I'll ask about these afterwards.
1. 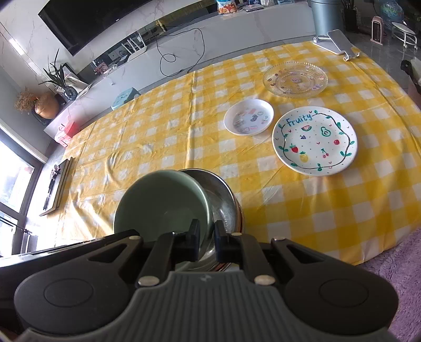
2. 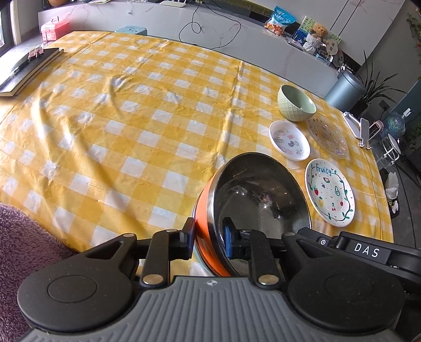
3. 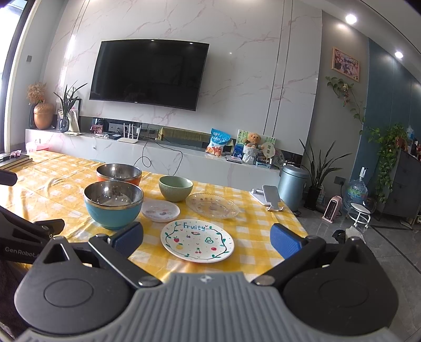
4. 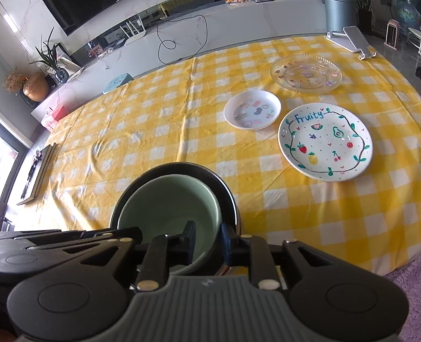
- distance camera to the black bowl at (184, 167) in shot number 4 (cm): 17
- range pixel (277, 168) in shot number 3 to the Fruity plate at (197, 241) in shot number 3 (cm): 160
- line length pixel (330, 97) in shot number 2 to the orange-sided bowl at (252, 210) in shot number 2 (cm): 160
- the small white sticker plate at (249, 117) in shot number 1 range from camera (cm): 35
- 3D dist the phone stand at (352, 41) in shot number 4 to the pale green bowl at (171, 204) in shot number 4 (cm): 52
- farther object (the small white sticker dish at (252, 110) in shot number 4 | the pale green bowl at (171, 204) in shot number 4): small white sticker dish
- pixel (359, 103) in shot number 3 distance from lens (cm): 166
